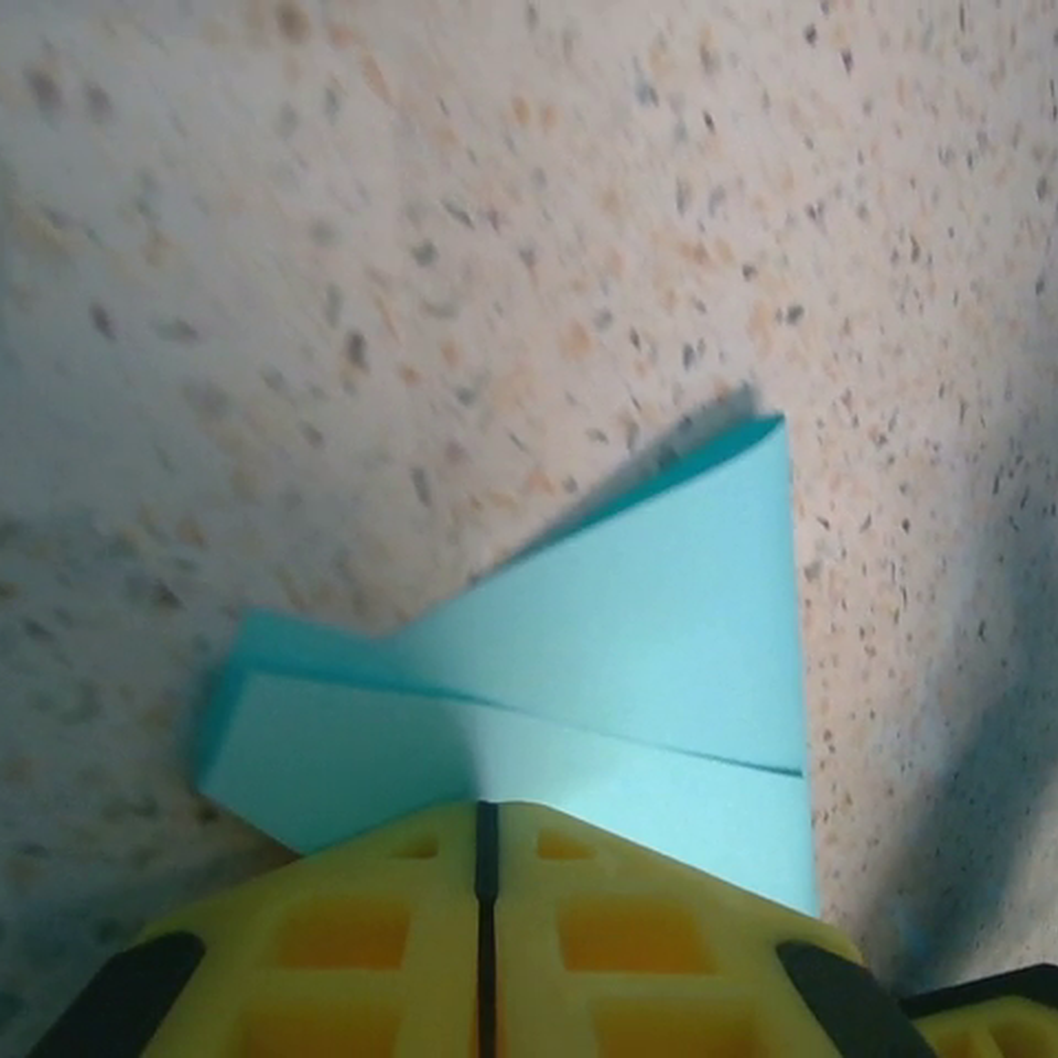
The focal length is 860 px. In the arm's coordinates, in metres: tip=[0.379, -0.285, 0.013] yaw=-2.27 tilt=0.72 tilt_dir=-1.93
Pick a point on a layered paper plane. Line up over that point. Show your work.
Layered paper plane: pixel (631, 640)
Where the gripper would land: (471, 830)
Offset right in the image ≈ 0.023 m
Offset up in the image ≈ 0.018 m
Image right, in the arm's axes = (cos(yaw), sin(yaw)) = (cos(-2.27), sin(-2.27)) = (-0.644, -0.765)
Image up, in the arm's axes = (-sin(yaw), cos(yaw)) = (0.765, -0.644)
Move = offset right × image right + offset up × image up = 0.023 × (-0.644, -0.765) + 0.018 × (0.765, -0.644) = (-0.001, -0.029) m
New position = tip + move = (0.379, -0.285) + (-0.001, -0.029) = (0.378, -0.314) m
Distance to move = √((-0.001)² + (-0.029)²) = 0.029 m
Lined up before the move (within 0.02 m)? 0.029 ≥ 0.02, so no
